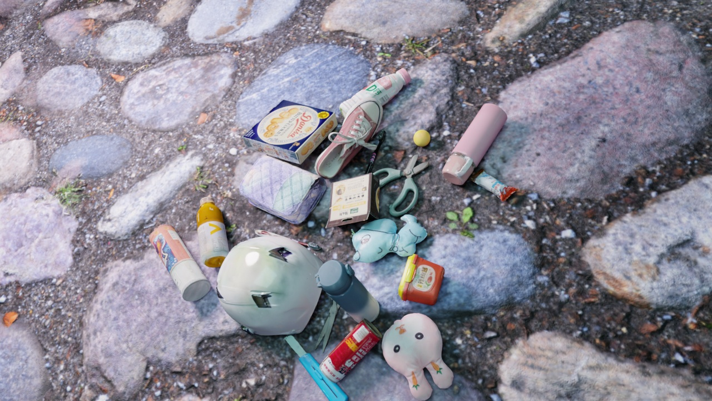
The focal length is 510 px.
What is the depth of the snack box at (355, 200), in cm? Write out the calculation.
Edge pixels: (371, 173), (326, 227)
Real span parallel to the image plane ≈ 16.5 cm
Apparent span = √((371 − 326)² + (227 − 173)²) = 70 px
Depth = focal length × real span ÷ apparent span = 510 × 16.5 ÷ 70 = 120.2 cm
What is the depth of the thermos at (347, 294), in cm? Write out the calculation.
Edge pixels: (321, 265), (377, 317)
Real span parallel to the image plane ≈ 15.1 cm
Apparent span = √((377 − 321)² + (317 − 265)²) = 76 px
Depth = focal length × real span ÷ apparent span = 510 × 15.1 ÷ 76 = 101.3 cm
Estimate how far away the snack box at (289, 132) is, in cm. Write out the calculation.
Edge pixels: (243, 139), (337, 120)
Real span parallel to the image plane ≈ 25.1 cm
Apparent span = √((337 − 243)² + (139 − 120)²) = 96 px
Depth = focal length × real span ÷ apparent span = 510 × 25.1 ÷ 96 = 133.3 cm
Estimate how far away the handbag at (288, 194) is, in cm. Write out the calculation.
Edge pixels: (246, 172), (317, 204)
Real span parallel to the image plane ≈ 19.3 cm
Apparent span = √((317 − 246)² + (204 − 172)²) = 78 px
Depth = focal length × real span ÷ apparent span = 510 × 19.3 ÷ 78 = 126.2 cm
